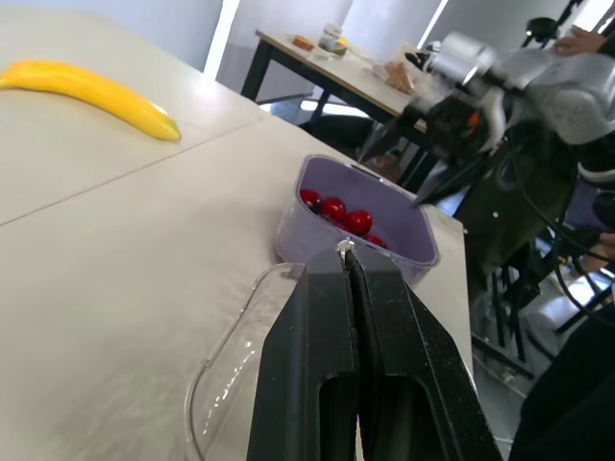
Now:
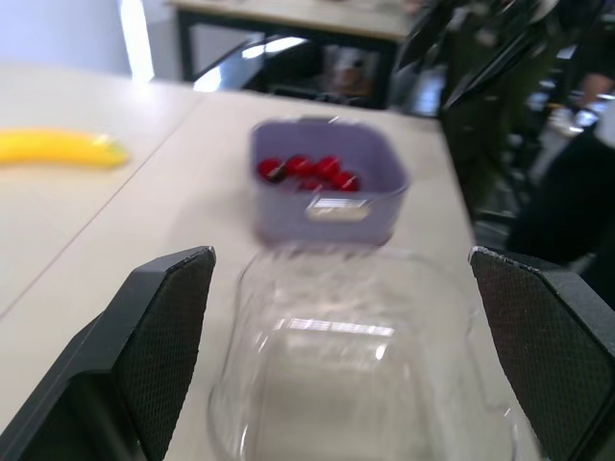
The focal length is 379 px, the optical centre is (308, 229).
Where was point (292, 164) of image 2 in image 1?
[329, 204]
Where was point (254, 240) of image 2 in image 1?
[269, 257]
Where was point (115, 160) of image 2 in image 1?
[166, 134]
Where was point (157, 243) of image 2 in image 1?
[176, 221]
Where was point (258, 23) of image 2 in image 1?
[329, 81]
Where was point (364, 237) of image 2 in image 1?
hidden
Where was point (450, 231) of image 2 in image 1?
[453, 326]
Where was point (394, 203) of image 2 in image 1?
[419, 273]
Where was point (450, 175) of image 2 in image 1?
[464, 275]
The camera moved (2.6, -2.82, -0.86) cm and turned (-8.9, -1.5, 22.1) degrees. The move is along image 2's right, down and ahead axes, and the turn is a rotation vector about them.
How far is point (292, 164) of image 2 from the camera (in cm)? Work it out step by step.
Same point in image 1: (329, 204)
Lens distortion: small
Corrected for the turn = (329, 204) rotated by (8.9, 1.5, -22.1) degrees = (317, 137)
Shift in y = 137 - 164 = -27 px
Pixels from centre = 137 - 229 = -92 px
Depth = (focal length * move down - pixels from centre * move ahead) / shift = (379 * (-2.82) - (-92) * (-0.86)) / (-27) = (-1068.78 - 79.12) / (-27) = -1147.9 / (-27) = 42.5 cm
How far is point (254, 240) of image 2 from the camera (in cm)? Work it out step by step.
Same point in image 1: (269, 257)
Lens distortion: small
Corrected for the turn = (269, 257) rotated by (8.9, 1.5, -22.1) degrees = (281, 210)
Shift in y = 210 - 240 = -30 px
Pixels from centre = 210 - 229 = -19 px
Depth = (focal length * move down - pixels from centre * move ahead) / shift = (379 * (-2.82) - (-19) * (-0.86)) / (-30) = (-1068.78 - 16.34) / (-30) = -1085.12 / (-30) = 36.2 cm
